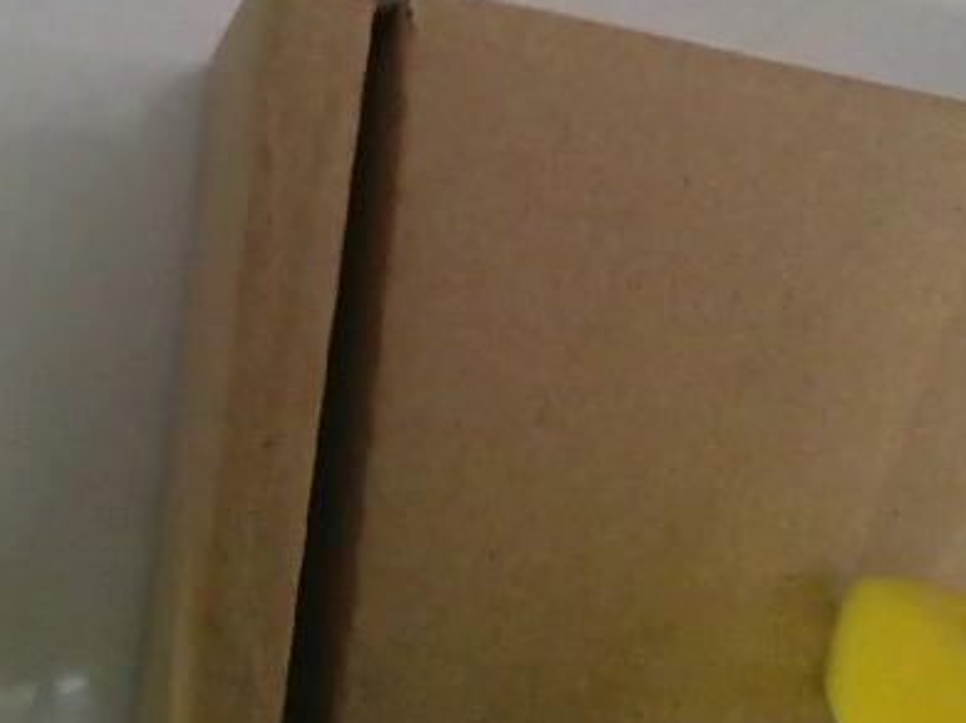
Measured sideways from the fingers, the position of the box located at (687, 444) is 0.026 m right.
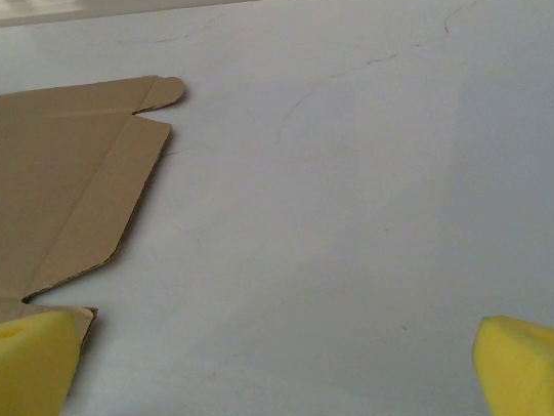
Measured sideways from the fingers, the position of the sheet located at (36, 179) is 0.173 m left.
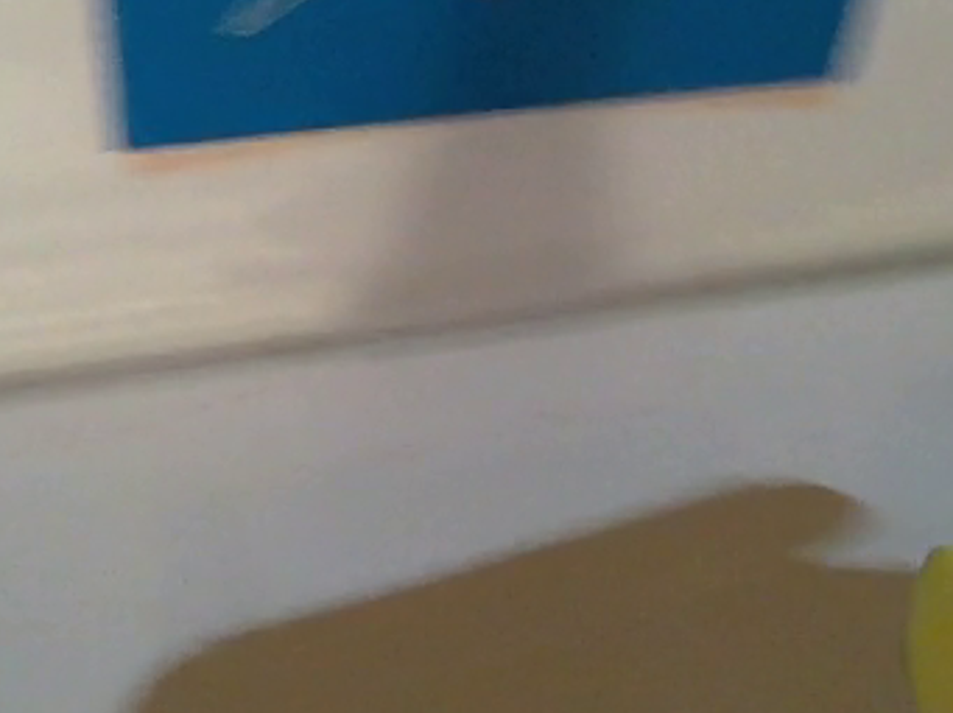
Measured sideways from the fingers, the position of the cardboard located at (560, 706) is 0.086 m right.
